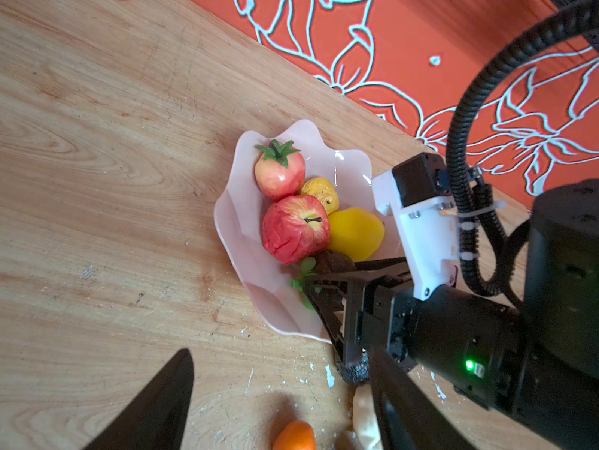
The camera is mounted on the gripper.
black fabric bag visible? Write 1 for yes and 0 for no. 0
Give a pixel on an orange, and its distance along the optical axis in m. [295, 435], 0.215 m
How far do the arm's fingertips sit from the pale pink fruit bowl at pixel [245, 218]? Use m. 0.189 m
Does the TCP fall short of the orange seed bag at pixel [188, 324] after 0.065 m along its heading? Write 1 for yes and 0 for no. I can't see the orange seed bag here.
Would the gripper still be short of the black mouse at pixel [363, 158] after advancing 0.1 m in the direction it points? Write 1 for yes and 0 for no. No black mouse in view, so I can't say.
